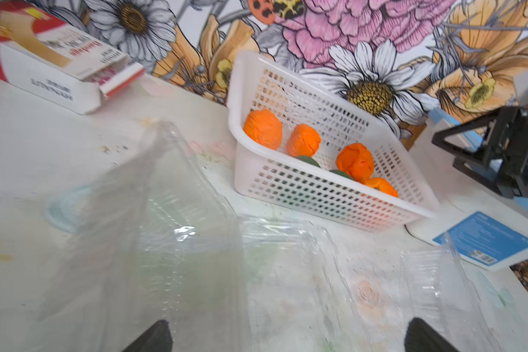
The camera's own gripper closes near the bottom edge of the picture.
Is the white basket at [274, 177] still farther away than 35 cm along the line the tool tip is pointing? no
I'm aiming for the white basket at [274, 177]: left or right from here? From what I can see, left.
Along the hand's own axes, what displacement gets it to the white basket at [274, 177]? It's 2.2 cm to the left, 2.5 cm down and 21.5 cm forward in the gripper's frame.
